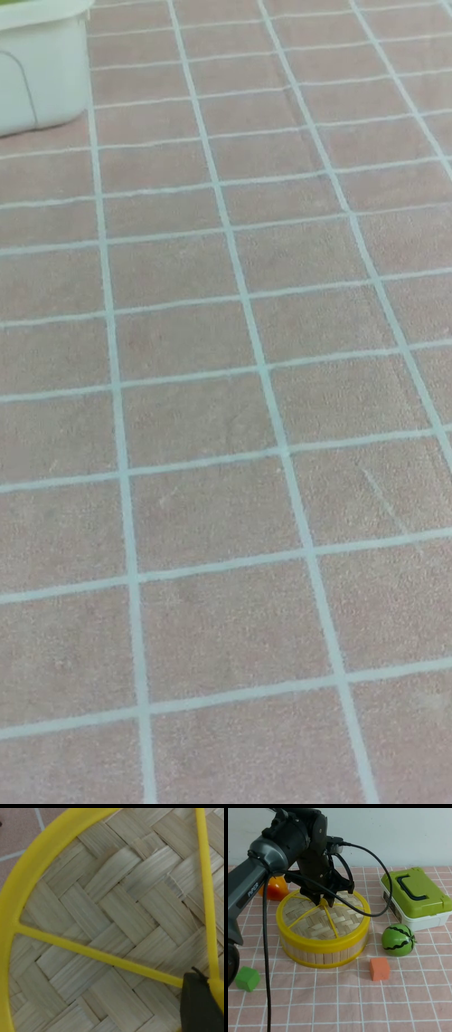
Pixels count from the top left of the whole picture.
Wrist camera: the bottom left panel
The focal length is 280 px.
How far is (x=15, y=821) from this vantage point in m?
0.230

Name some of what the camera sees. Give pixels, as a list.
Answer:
- lid (124, 910)

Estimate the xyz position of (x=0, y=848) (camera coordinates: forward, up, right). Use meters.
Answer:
(0.228, 0.057, -0.088)

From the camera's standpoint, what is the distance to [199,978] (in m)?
0.107

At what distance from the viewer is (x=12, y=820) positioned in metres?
0.230

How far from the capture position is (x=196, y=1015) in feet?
0.282

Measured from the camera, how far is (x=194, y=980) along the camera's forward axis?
104 mm

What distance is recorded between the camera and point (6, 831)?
228 mm

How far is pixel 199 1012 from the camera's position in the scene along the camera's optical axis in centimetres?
8.7

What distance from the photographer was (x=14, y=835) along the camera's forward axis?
0.228m
